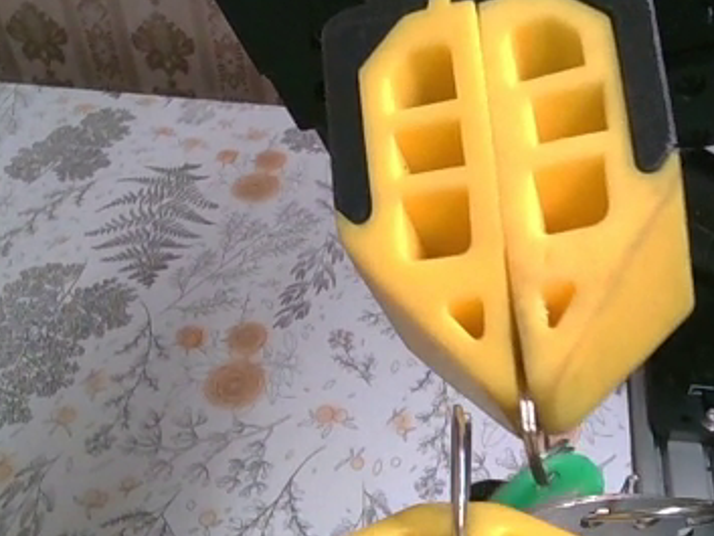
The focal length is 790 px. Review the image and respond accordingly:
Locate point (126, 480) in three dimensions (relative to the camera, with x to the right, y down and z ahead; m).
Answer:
(-0.133, 0.124, 0.477)

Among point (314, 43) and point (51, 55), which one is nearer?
point (314, 43)

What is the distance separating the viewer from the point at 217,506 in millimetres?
460

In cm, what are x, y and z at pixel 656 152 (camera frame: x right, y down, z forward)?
(4.1, -1.6, 10.3)

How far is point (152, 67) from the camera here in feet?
2.86

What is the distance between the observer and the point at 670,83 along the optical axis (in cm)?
15.4

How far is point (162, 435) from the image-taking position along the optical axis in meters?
0.50

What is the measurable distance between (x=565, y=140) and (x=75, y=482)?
17.31 inches

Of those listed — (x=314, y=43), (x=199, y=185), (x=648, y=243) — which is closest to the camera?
(x=648, y=243)

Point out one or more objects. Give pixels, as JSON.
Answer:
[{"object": "thin grey metal keyring", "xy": [460, 466]}, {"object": "green-headed key", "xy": [557, 474]}]

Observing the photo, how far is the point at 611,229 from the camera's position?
0.10 metres

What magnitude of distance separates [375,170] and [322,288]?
1.558 ft

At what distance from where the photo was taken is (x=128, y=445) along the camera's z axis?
49.6 cm

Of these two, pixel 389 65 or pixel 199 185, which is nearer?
pixel 389 65

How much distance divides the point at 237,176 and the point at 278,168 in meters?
0.04

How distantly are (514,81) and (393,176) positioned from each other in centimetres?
2.3

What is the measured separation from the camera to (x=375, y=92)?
12.1cm

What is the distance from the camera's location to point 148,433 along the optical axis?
1.644ft
